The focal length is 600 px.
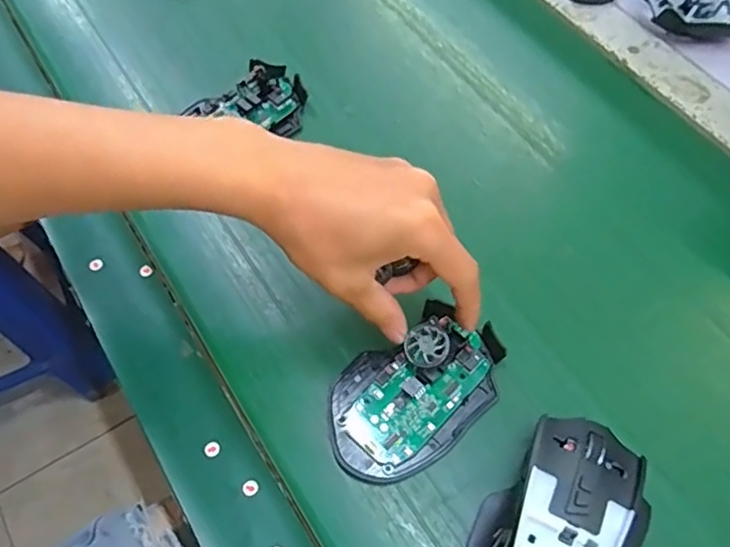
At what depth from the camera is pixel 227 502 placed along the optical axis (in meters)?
0.319

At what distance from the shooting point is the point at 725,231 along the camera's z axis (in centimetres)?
47.9

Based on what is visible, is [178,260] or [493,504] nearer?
[493,504]

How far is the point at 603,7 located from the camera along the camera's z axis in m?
0.546

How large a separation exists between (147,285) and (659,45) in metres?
0.459

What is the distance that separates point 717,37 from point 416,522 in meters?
0.469

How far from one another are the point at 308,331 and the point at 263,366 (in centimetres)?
3.7

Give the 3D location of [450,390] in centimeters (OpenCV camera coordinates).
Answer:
(5.0, 6.9, 34.7)

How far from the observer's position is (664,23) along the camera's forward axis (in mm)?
519

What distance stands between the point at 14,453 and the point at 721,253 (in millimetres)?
1133

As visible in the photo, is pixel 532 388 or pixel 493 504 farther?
pixel 532 388

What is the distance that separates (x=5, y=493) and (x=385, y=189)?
3.473 ft

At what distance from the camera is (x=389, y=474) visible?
0.327 m

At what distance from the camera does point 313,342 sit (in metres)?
0.382

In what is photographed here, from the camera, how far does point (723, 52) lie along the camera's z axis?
1.683 ft

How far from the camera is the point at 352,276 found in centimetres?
29.9

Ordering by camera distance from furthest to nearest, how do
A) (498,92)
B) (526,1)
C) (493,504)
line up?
1. (526,1)
2. (498,92)
3. (493,504)

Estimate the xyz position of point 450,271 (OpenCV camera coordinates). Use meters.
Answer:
(0.043, -0.001, 0.305)

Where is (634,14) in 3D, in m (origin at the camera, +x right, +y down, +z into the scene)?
(0.237, -0.226, 0.541)

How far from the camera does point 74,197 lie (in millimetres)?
285

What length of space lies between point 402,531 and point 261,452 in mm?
92

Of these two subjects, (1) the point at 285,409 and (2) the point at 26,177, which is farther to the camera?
(1) the point at 285,409

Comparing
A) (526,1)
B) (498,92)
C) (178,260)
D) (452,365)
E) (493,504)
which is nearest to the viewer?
(493,504)
